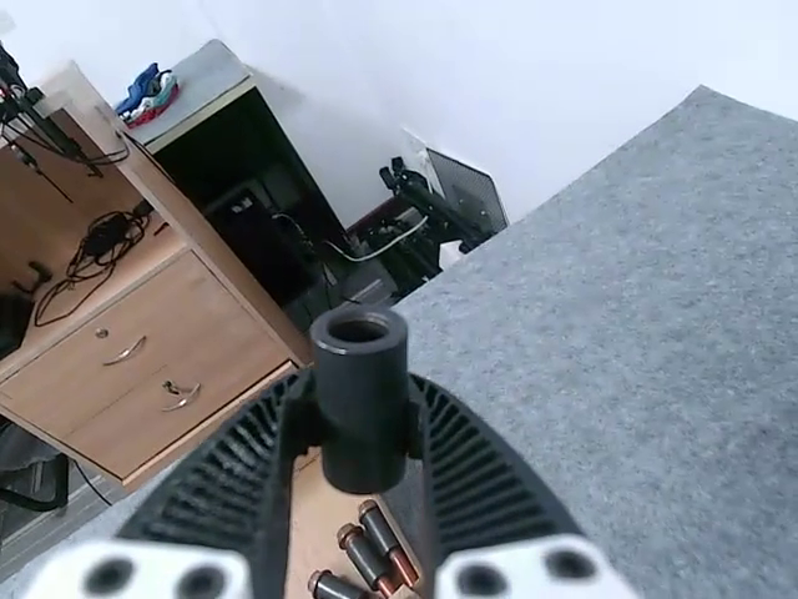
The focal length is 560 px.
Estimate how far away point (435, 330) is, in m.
0.491
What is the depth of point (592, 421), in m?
0.378
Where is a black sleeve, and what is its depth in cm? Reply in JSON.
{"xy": [359, 394], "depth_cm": 11.5}
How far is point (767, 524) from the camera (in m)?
0.300
